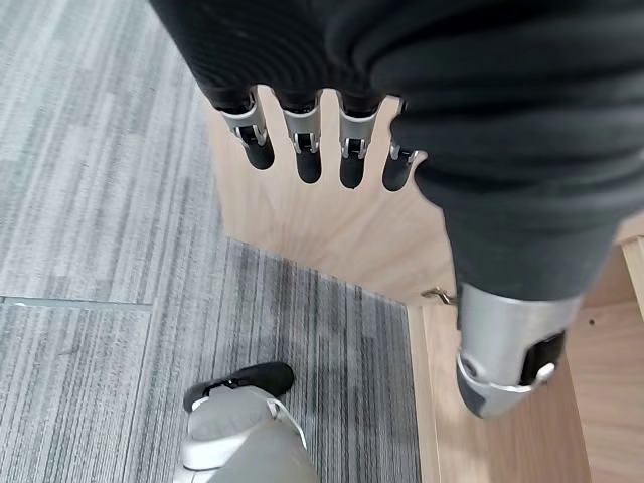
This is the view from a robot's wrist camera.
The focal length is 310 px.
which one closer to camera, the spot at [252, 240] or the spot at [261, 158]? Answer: spot at [261, 158]
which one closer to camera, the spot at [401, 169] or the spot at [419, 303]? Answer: spot at [401, 169]
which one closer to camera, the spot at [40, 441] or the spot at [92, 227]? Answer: spot at [40, 441]
